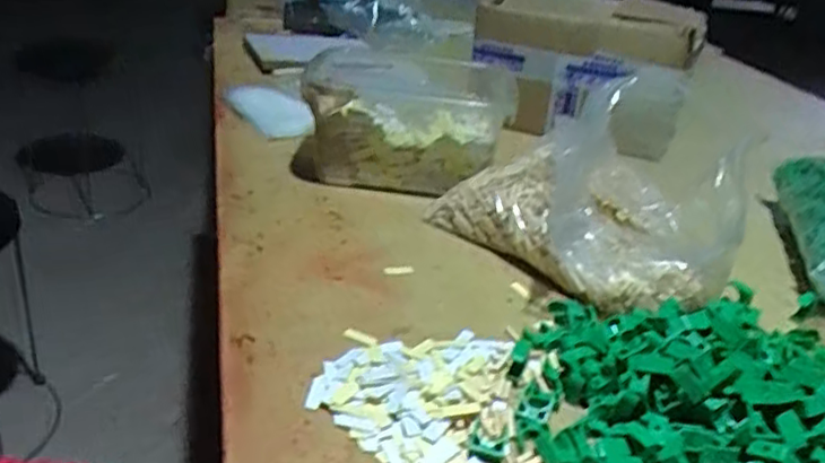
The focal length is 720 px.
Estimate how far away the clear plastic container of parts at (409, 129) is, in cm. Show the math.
Opposite edges: (300, 87), (517, 110)
Actual size ≈ 25.7 cm
Size in pixels = √((517 − 300)² + (110 − 87)²) = 218 px
Distance from the camera = focal length × actual size / size in pixels = 720 × 25.7 / 218 = 84.9 cm
